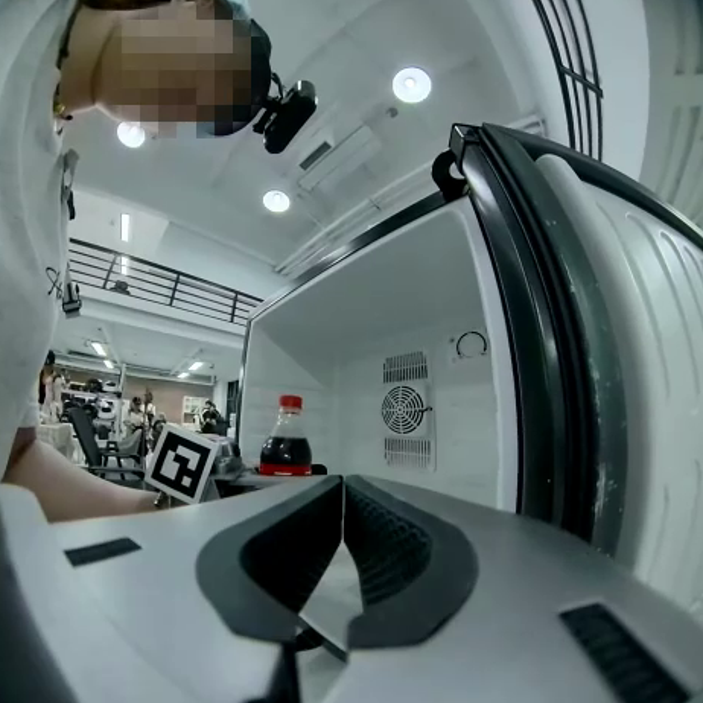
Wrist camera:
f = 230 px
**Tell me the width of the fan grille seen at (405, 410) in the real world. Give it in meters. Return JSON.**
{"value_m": 0.074}

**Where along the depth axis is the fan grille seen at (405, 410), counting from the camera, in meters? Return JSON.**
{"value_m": 0.379}

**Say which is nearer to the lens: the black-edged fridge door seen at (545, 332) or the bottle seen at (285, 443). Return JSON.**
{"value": "black-edged fridge door"}

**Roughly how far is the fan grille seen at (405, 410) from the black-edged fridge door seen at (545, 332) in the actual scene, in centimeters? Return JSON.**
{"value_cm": 31.8}

